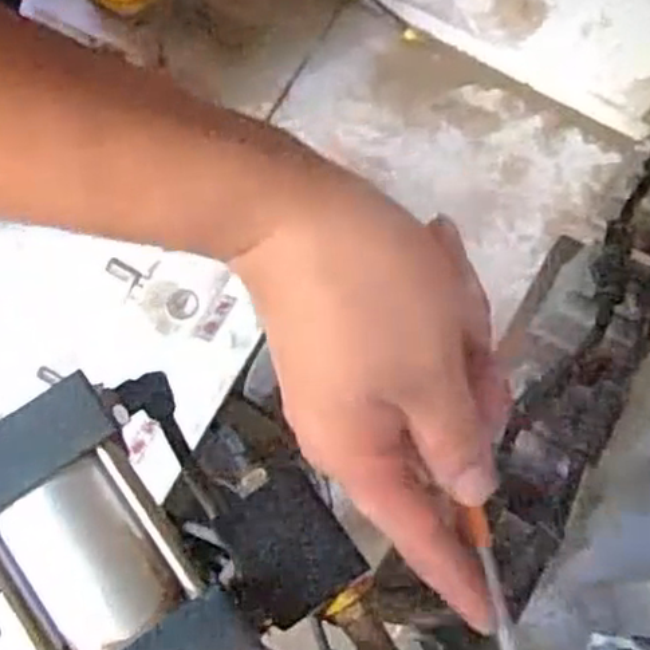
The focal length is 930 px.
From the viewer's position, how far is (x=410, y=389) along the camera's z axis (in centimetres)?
30.3

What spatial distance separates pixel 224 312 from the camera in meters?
0.693

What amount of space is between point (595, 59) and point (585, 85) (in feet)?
0.115

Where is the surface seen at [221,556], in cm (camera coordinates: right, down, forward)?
(-3.9, 8.6, 34.2)

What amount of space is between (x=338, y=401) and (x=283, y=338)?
0.095ft

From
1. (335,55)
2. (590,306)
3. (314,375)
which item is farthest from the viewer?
(335,55)

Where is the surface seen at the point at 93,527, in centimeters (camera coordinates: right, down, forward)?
(-8.7, 7.5, 33.6)

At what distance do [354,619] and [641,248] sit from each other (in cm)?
23.8

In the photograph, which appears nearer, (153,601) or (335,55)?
(153,601)

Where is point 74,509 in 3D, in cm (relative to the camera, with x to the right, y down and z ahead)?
(-9.4, 6.9, 33.6)

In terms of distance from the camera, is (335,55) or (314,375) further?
(335,55)

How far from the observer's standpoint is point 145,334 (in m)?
0.695

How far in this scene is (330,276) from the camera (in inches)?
11.65

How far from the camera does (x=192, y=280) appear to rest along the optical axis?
0.703m

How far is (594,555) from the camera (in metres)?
0.446

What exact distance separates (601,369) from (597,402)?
16 mm

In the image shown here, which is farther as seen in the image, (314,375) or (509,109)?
(509,109)

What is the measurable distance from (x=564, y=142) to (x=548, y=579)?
0.528 meters

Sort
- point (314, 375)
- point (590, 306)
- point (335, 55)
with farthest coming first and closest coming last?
point (335, 55) → point (590, 306) → point (314, 375)

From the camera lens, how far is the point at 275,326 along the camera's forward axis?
320mm

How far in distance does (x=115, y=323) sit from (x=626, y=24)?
44.8 centimetres

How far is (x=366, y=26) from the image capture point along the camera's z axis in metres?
0.858

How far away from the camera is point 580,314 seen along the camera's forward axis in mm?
484
